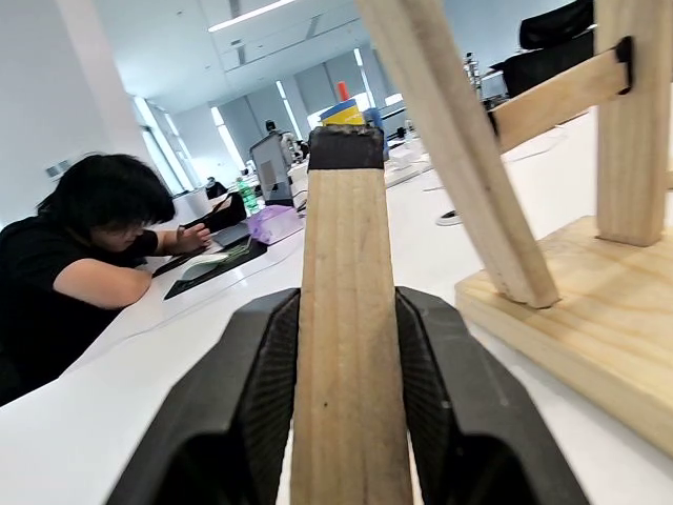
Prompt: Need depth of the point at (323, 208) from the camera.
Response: About 10.1 cm.

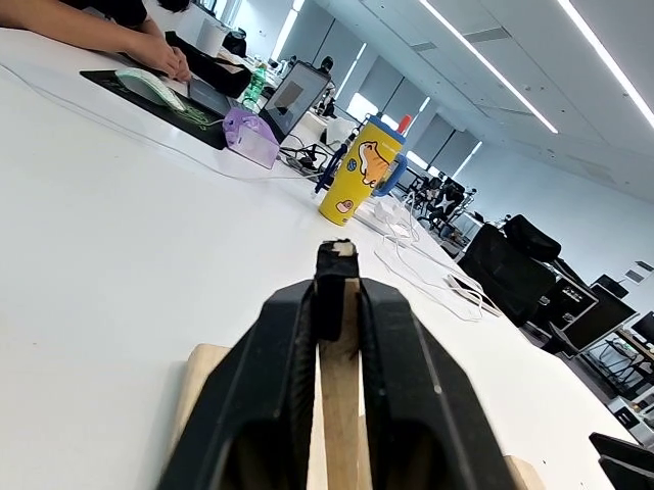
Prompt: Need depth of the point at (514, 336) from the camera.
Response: About 71.5 cm.

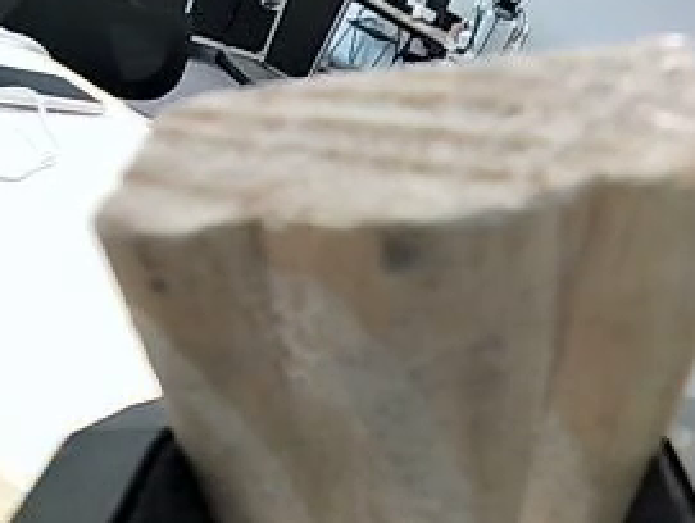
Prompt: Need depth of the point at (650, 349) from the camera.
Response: About 6.0 cm.

